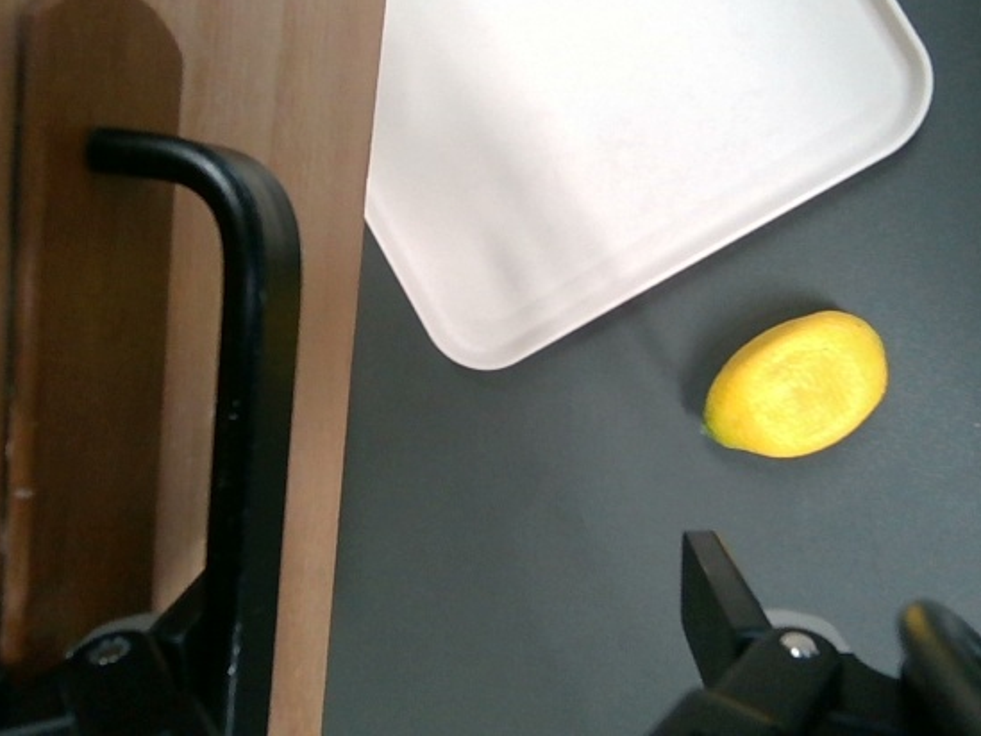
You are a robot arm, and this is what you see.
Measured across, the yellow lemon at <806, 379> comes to 5.7 centimeters.
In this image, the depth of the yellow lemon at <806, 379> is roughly 29.7 centimeters.
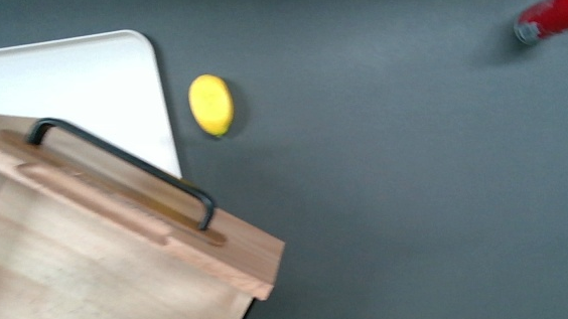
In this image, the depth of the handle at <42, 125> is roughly 30.9 centimeters.
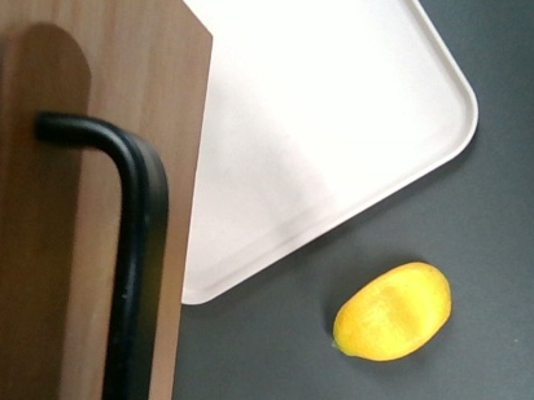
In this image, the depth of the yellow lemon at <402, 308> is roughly 31.9 centimeters.
